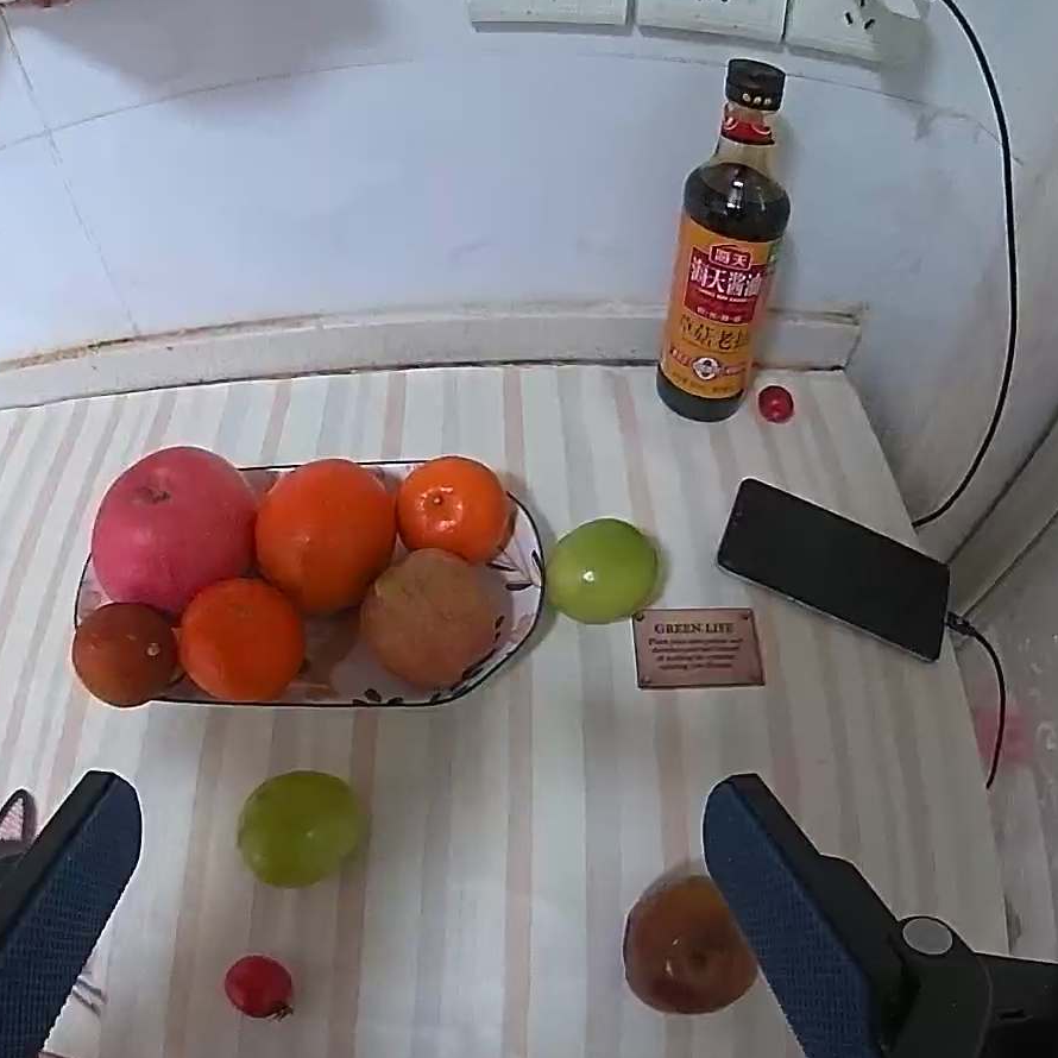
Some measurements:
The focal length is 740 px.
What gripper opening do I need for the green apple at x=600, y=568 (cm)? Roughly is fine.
roughly 6 centimetres
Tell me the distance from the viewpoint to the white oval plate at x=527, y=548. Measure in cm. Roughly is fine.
Estimated at 40 centimetres.
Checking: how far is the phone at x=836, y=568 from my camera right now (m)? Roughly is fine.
Estimated at 0.40 metres.
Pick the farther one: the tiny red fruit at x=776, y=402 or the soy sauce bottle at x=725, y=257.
The tiny red fruit, I'd say.
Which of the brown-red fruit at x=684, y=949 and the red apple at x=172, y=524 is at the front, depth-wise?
The brown-red fruit is nearer.
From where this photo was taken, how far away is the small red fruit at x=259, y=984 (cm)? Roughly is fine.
The depth is 30 centimetres.
